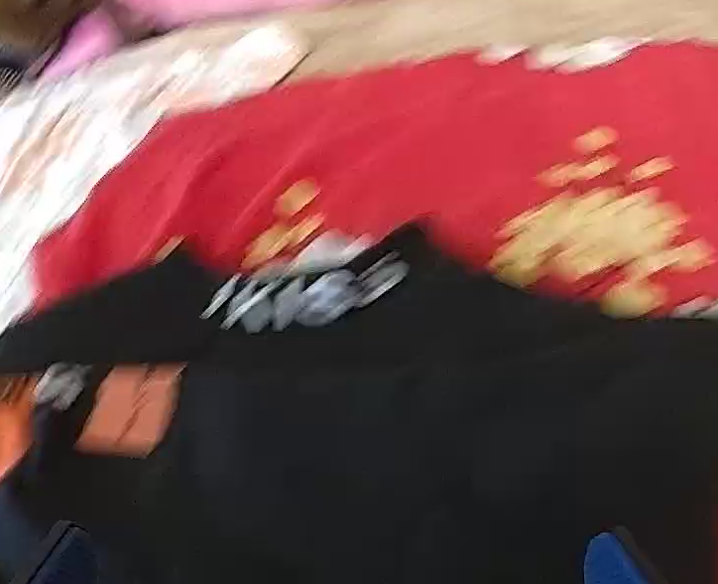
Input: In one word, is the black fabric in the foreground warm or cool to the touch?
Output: Unknown
Input: Depth check: which is nearer the camera, the black garment @ [347, 466] or the red blanket @ [694, 188]? Answer in a sentence.
Output: I'd say the black garment.
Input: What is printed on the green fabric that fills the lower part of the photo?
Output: The fabric filling the lower part of the photo is black, not green, and it bears blurred white or grey markings.
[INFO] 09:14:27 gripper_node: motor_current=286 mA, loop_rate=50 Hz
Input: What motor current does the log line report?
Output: The log line reports a motor current of 286 mA.
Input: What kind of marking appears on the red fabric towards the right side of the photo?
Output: A blurred yellow print
